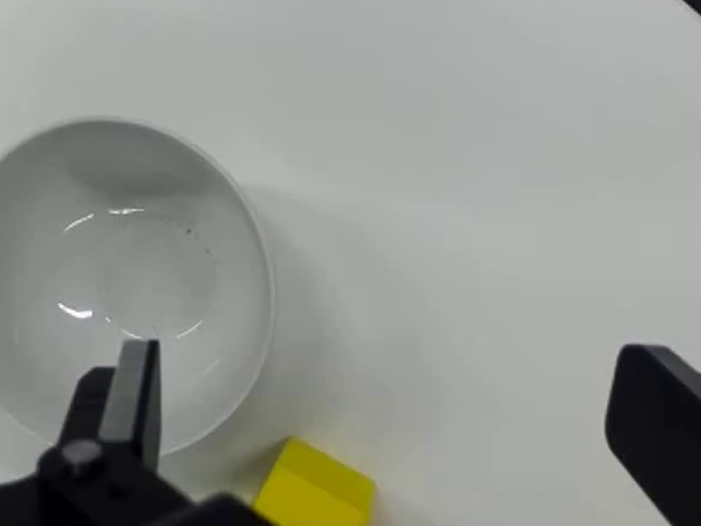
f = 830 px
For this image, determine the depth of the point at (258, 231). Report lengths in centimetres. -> 34.0 centimetres
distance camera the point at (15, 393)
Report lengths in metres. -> 0.369 metres
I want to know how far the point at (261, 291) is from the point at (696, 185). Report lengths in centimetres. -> 20.8 centimetres
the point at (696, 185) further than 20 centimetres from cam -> Yes
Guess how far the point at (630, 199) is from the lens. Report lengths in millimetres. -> 416 millimetres
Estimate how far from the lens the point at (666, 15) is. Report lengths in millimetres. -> 410 millimetres
